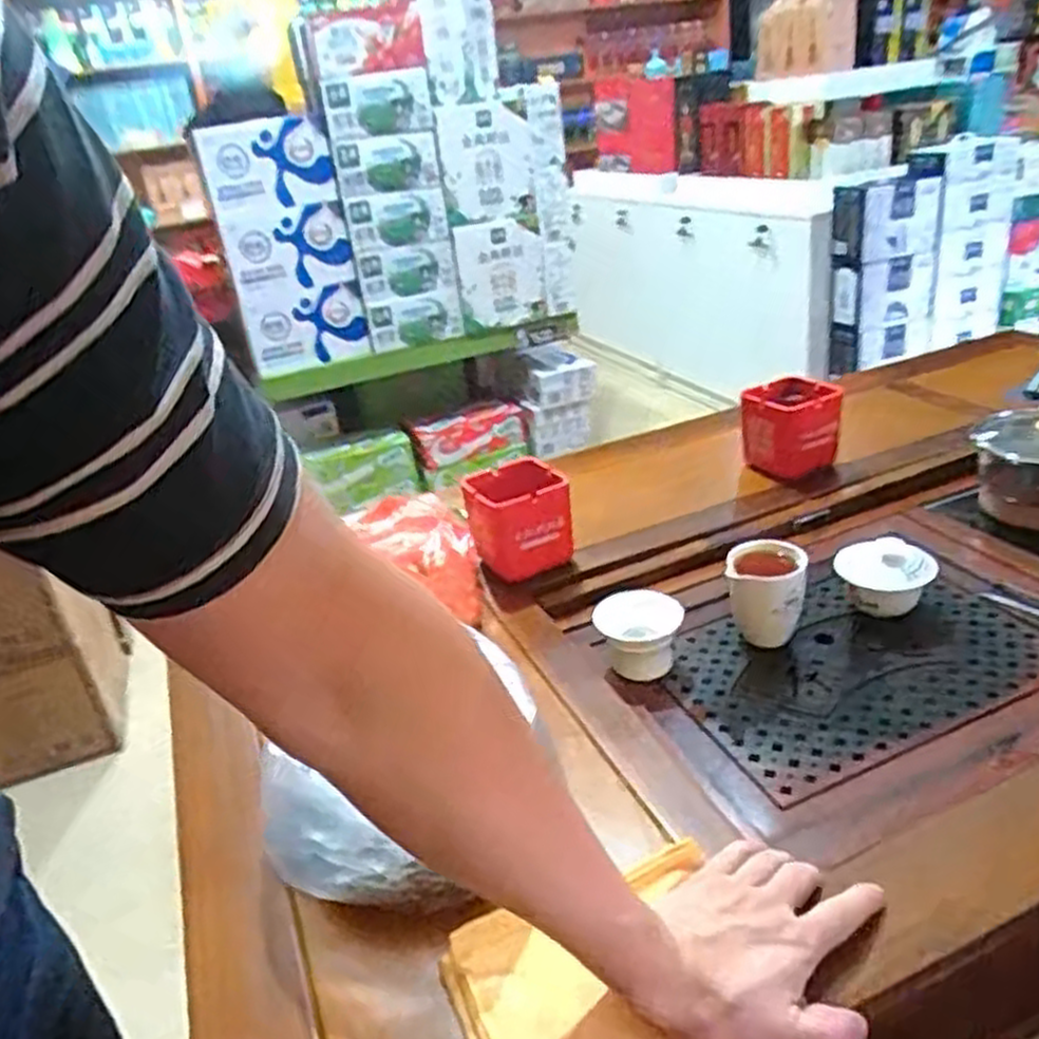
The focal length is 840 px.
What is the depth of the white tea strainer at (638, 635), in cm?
78.7
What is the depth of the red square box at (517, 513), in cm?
90.8
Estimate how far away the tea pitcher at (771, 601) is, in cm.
79.1
